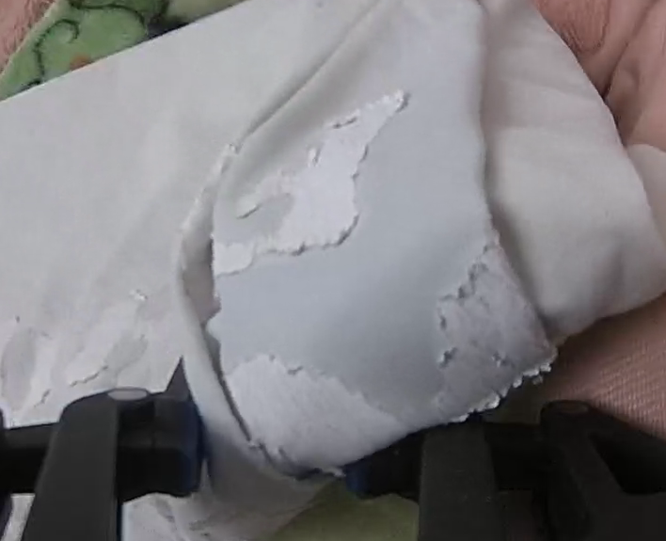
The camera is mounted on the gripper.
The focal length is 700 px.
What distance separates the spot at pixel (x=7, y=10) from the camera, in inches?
15.9 inches, roughly.
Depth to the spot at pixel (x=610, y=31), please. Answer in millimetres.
Approximately 311 millimetres.
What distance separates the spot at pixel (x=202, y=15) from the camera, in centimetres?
Maybe 33.7 centimetres.
